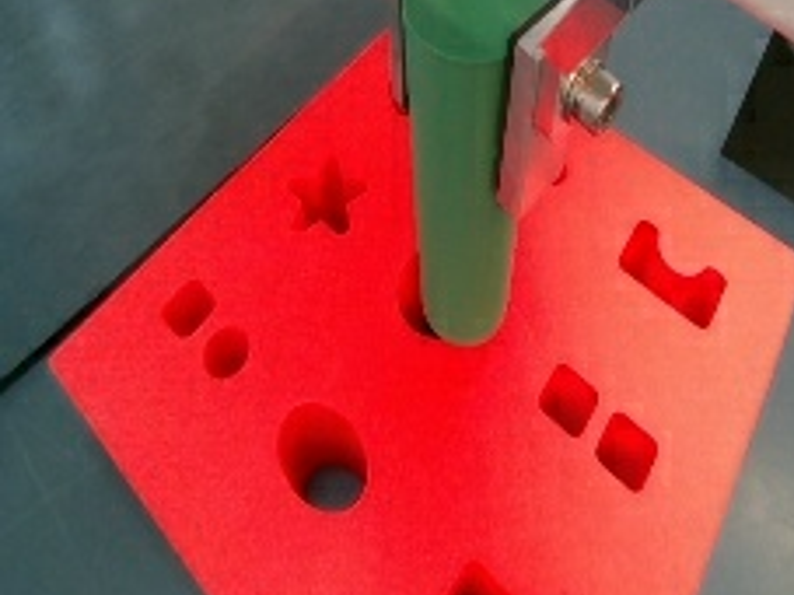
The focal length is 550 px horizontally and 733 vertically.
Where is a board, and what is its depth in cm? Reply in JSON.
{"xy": [421, 505], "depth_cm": 19.1}
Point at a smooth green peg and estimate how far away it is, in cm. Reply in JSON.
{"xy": [466, 138], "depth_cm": 12.9}
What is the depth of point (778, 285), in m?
0.23
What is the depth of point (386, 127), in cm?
27.7
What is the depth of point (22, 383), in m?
0.27
